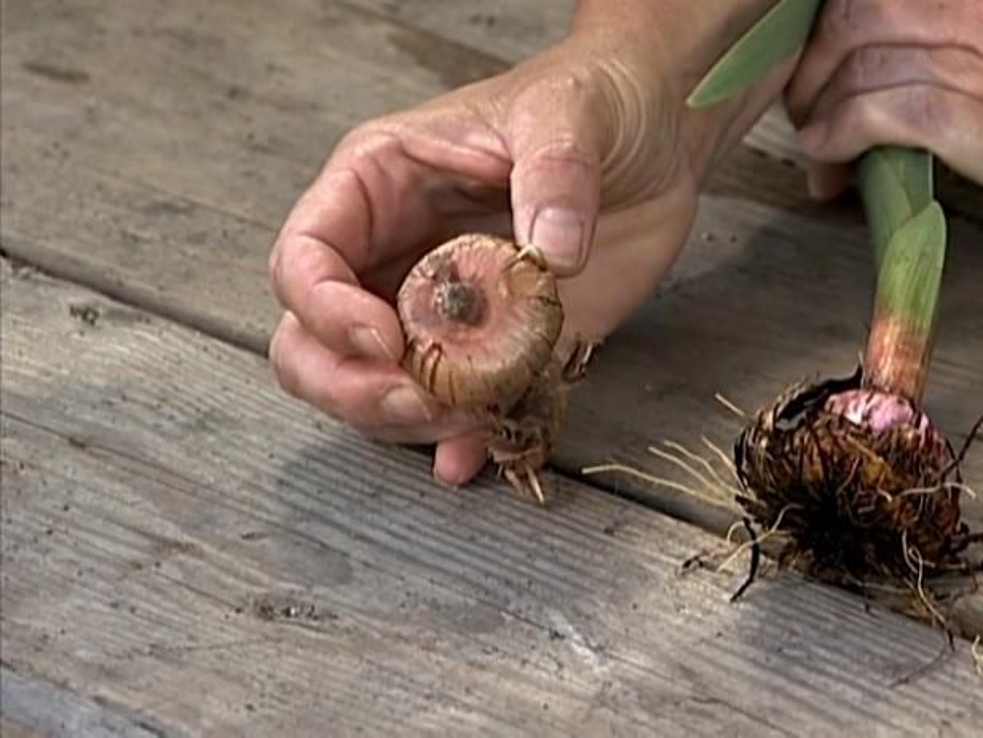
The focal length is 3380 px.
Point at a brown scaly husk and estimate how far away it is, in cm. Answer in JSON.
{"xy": [851, 491], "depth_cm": 79.9}
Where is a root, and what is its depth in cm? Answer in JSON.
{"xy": [647, 480], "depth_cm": 85.5}
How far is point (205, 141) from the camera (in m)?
1.02
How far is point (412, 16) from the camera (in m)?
1.09
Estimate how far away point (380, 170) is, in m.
0.88
